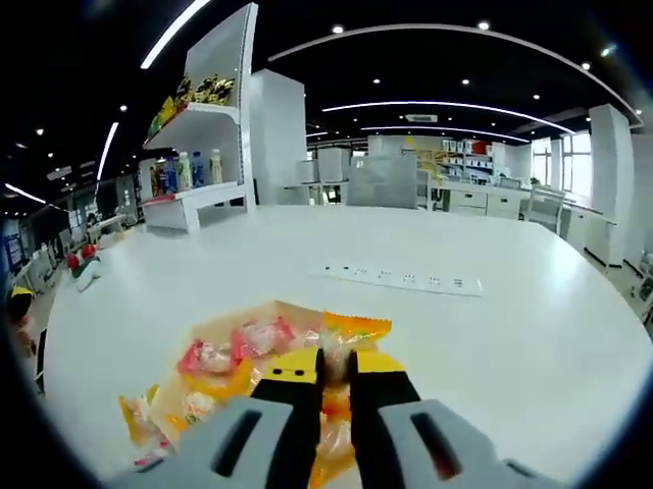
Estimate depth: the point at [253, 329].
0.196 m
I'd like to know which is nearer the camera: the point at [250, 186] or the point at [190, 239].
the point at [190, 239]
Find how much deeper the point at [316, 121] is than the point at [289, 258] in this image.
4.605 m
